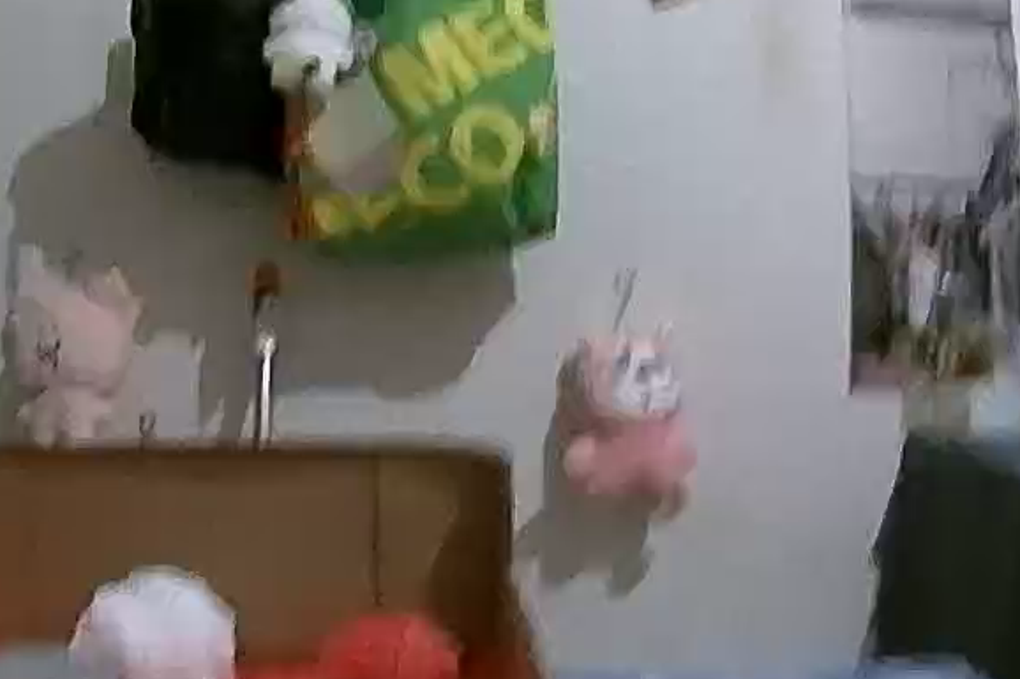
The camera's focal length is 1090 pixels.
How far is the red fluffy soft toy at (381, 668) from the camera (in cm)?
58.0
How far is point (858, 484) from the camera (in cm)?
144.5
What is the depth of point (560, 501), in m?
1.477
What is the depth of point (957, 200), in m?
1.392
